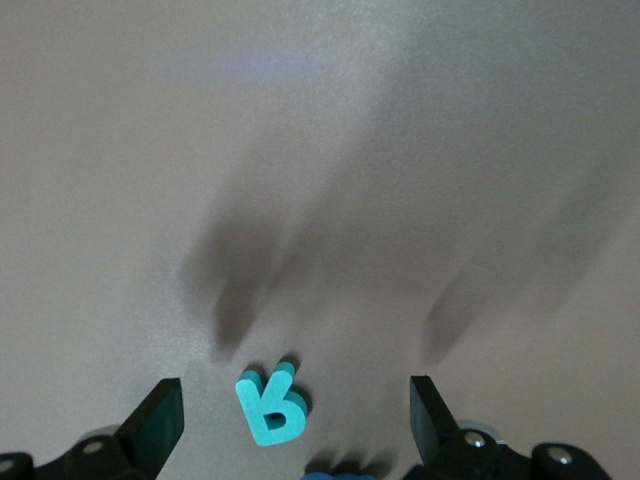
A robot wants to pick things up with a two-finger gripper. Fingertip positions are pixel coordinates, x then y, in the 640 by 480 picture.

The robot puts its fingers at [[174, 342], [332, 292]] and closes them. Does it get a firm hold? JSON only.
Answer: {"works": false, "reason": "misses"}

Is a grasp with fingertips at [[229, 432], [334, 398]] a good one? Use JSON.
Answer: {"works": true}

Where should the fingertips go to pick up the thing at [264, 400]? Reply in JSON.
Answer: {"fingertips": [[224, 410], [327, 389]]}

